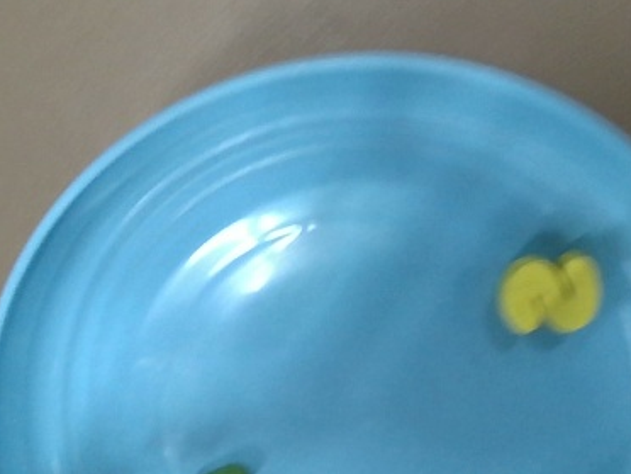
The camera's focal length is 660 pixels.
Operator: What's the z-distance of pixel [9, 11] from the camera? Answer in meters. Round it. Digits only.
Robot: 0.17
Operator: How far into the scene is pixel [572, 327], counting from the camera? Answer in meters. Round it. Digits only.
Robot: 0.17
Operator: Give me the range from the camera to pixel [407, 4]. Answer in meters. Round it. Digits only.
Robot: 0.17
Operator: Say the depth of pixel [9, 383]. Answer in meters. Round it. Digits only.
Robot: 0.17
Operator: Are the camera and pixel [116, 68] separated by more than 0.1 m?
Robot: yes
Operator: Determine the distance from pixel [9, 11] to pixel [158, 342]. Answer in meters. Round it. Digits only.
Robot: 0.10
Operator: Find the depth of pixel [80, 169]. Answer in meters. Round it. Digits only.
Robot: 0.18
